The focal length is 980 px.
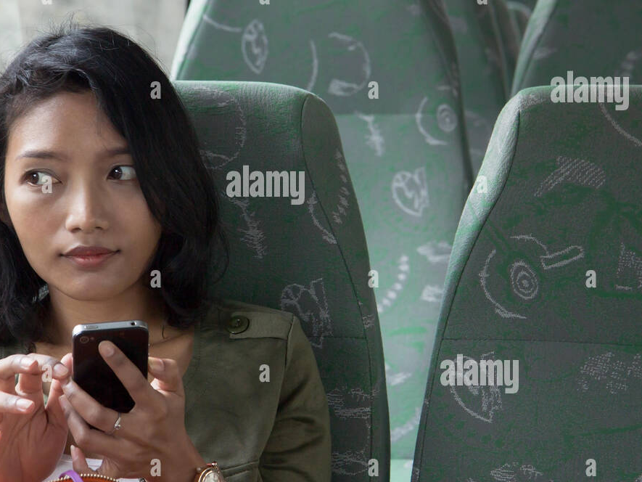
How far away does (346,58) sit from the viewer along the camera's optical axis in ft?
5.44

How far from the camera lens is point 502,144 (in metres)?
1.08

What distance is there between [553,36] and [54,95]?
123 cm

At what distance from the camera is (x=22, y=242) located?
1.05 meters

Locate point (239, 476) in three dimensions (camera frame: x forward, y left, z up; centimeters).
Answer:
(104, 9, -25)

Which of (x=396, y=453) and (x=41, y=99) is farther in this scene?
(x=396, y=453)

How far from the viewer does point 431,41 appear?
5.37ft

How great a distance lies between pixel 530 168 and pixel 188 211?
14.8 inches

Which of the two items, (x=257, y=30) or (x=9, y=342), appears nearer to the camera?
(x=9, y=342)

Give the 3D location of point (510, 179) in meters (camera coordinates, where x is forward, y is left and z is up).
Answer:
(1.07, -0.20, 0.07)

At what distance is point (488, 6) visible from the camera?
2292 mm

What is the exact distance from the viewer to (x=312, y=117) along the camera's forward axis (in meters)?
1.17

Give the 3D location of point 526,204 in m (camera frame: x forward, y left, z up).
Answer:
(1.07, -0.22, 0.04)

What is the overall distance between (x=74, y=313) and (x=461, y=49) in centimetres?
135

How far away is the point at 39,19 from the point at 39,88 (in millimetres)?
786

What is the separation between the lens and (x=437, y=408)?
1.13m

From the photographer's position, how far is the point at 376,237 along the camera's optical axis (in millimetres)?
1668

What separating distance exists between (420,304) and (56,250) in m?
0.78

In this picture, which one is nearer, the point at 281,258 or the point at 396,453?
the point at 281,258

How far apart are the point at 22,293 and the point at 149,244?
179 mm

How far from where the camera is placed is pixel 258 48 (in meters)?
1.65
